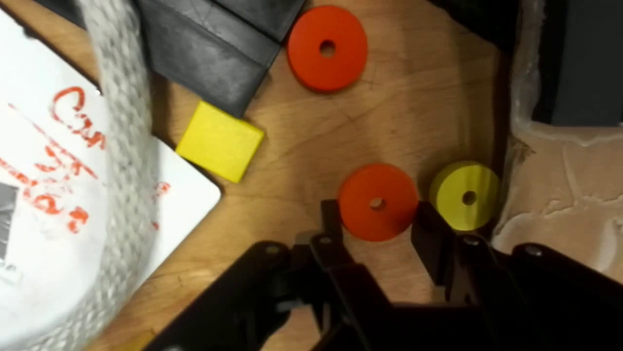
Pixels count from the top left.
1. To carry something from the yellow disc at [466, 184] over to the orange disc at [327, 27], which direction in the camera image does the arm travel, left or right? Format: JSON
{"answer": "left"}
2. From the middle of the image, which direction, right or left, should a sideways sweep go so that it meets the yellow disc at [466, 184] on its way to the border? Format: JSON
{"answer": "right"}
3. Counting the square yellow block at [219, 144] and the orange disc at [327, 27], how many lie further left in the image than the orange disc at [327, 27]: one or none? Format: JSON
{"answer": "one"}
